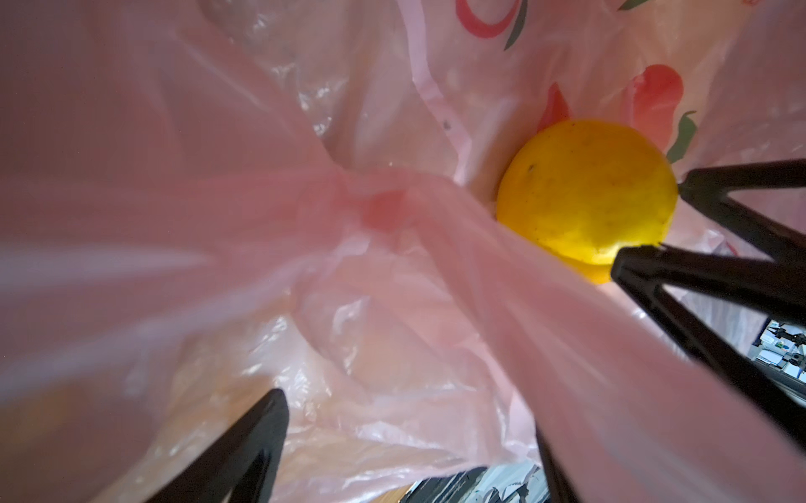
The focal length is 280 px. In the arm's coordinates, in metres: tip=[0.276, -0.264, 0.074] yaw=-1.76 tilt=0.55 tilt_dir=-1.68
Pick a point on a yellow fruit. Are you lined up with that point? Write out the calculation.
Yellow fruit: at (584, 192)
Where the gripper would land: (346, 310)
Offset right in the picture ≈ 0.093 m
Offset up in the picture ≈ 0.053 m
Picture right, in the arm's axes = (cos(yaw), sin(yaw)) = (cos(-1.76), sin(-1.76)) = (-0.188, -0.982)
Picture up, in the arm's axes = (-sin(yaw), cos(yaw)) = (0.982, -0.188)
Move = offset right · picture right + offset up · picture up = 0.093 · (-0.188, -0.982) + 0.053 · (0.982, -0.188) = (0.035, -0.101) m
New position = tip + move = (0.276, -0.264) + (0.035, -0.101) = (0.311, -0.365) m
Length of the move = √(0.035² + (-0.101)²) = 0.107 m
Lined up (within 0.02 m)? 0.107 ≥ 0.02, so no
